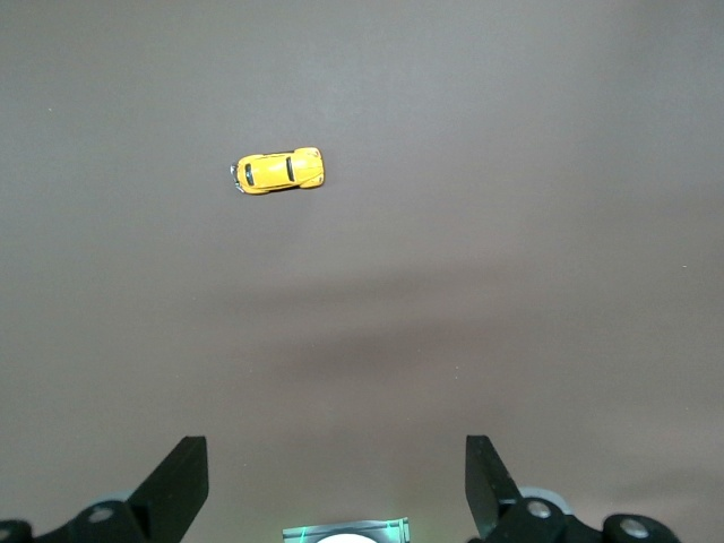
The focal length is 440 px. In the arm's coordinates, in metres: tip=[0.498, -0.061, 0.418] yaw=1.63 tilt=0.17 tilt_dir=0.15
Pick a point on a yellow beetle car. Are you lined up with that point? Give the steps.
Yellow beetle car: pixel (260, 174)
Spot straight below the gripper: (352, 242)
Error right in the image ≈ -0.106 m
Error up in the image ≈ 0.089 m
Image right, in the arm's axes = (cos(yaw), sin(yaw)) = (cos(1.63), sin(1.63)) = (-0.059, 0.998)
Image up, in the arm's axes = (-sin(yaw), cos(yaw)) = (-0.998, -0.059)
Move = error right · image right + error up · image up = -0.106 · (-0.059, 0.998) + 0.089 · (-0.998, -0.059) = (-0.083, -0.111) m
Target = tip + move = (0.498, -0.061) + (-0.083, -0.111) = (0.415, -0.172) m
Length of the move = √((-0.083)² + (-0.111)²) = 0.139 m
Lined up (within 0.02 m)? 0.139 ≥ 0.02, so no
